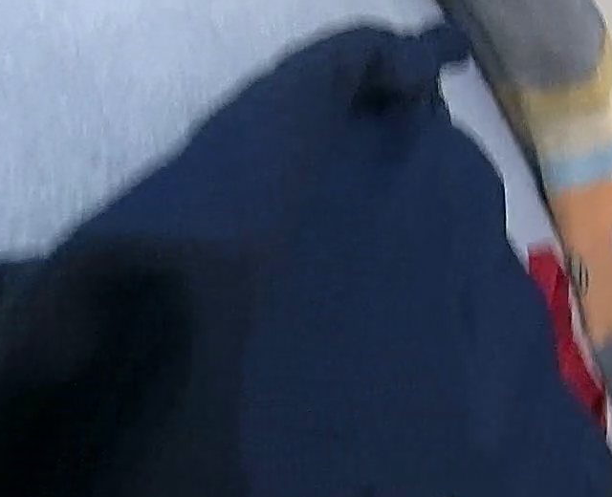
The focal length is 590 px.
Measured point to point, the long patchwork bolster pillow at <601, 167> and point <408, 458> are 385 mm apart.
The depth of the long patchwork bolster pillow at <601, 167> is 448 mm.
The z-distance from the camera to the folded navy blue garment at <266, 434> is 120 mm.
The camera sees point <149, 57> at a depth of 147 mm.
